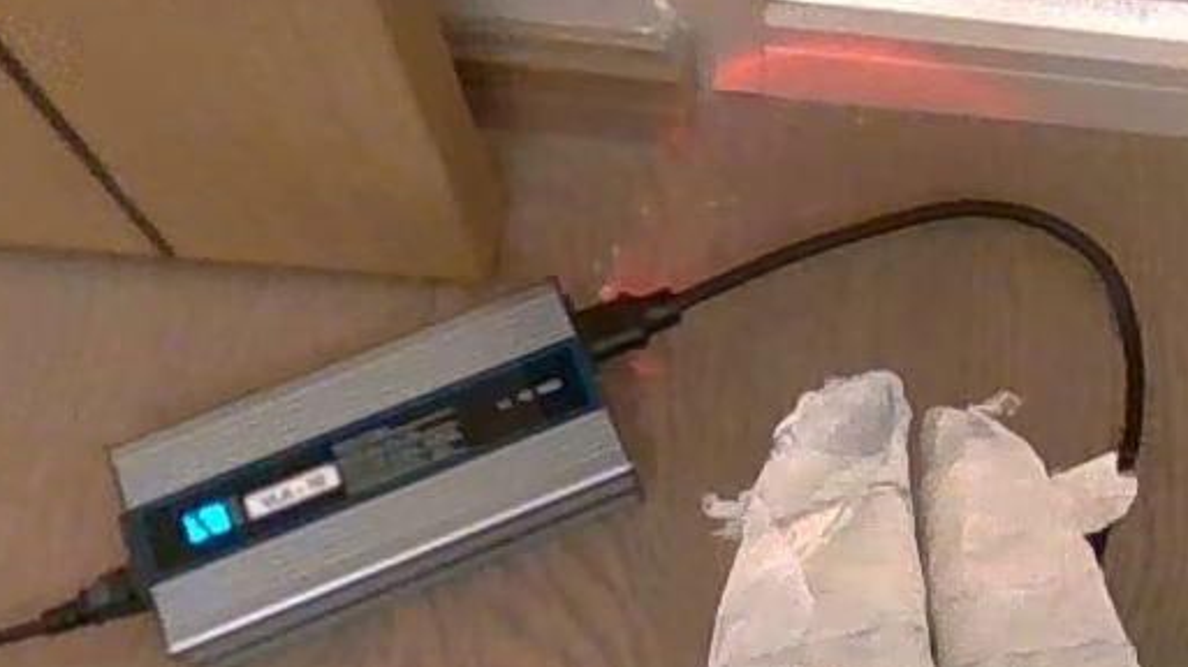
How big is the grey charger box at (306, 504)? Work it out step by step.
Actual size ≈ 22.7 cm
Edges: (136, 570), (598, 392)
Size in pixels = sqrt((598 - 136)^2 + (570 - 392)^2) = 495 px
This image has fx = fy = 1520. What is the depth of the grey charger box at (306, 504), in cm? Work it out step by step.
Depth = focal length * actual size / size in pixels = 1520 * 22.7 / 495 = 69.7 cm
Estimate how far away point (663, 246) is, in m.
0.80
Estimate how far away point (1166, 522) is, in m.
0.76
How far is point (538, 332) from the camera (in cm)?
72.9
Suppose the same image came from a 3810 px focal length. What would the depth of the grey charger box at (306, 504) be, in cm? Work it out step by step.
Depth = focal length * actual size / size in pixels = 3810 * 22.7 / 495 = 174.7 cm
